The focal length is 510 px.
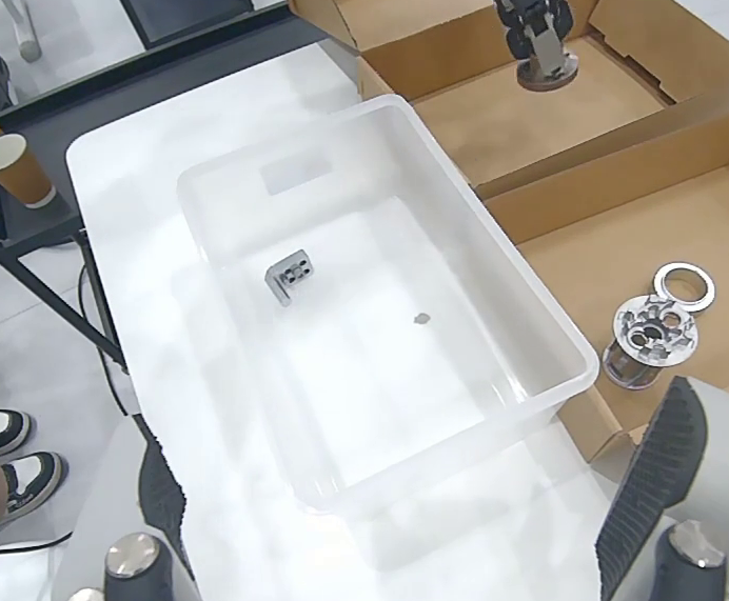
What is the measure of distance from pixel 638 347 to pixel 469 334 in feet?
0.43

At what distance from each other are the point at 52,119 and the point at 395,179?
107.1cm

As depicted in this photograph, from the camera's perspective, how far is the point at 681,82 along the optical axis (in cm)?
51.8

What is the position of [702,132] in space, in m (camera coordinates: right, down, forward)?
(0.306, -0.155, 0.440)

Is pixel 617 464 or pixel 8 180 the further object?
pixel 8 180

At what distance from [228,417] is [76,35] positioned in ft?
7.60

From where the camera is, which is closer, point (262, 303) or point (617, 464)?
point (617, 464)

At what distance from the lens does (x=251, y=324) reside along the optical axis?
0.45 meters

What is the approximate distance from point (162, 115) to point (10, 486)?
31.21 inches

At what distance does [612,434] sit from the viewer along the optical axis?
288 millimetres

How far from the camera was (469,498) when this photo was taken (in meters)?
0.34

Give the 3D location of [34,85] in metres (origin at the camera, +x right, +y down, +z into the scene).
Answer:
(-1.184, -0.759, 1.995)

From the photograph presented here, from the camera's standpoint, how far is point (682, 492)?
71 millimetres

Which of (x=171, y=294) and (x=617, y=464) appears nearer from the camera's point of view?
(x=617, y=464)

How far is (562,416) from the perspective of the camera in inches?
13.69

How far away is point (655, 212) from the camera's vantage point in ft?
1.52

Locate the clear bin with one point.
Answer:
(551, 367)

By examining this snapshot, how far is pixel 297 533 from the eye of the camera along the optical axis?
1.134 feet
